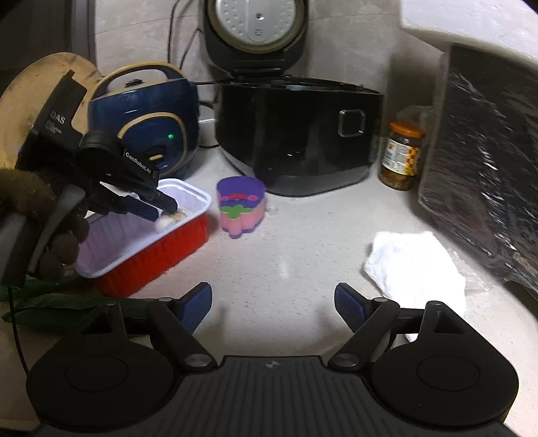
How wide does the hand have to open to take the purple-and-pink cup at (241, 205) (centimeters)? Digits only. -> 6.3
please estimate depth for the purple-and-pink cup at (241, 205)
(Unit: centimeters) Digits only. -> 31.1
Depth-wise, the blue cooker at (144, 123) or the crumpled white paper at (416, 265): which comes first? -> crumpled white paper
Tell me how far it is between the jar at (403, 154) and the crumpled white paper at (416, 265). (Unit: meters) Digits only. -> 0.235
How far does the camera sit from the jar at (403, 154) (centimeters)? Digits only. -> 37.8
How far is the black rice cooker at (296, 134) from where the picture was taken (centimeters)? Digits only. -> 31.5
